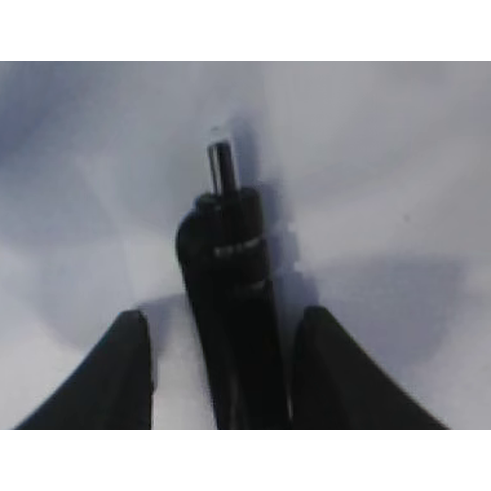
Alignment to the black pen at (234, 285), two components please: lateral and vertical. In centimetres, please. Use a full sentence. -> Getting the TCP in line with the black pen at (234, 285) takes 0.3 cm right and 1.3 cm up.
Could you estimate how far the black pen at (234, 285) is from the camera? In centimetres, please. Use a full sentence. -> Looking through the camera, the black pen at (234, 285) is about 11.0 cm away.
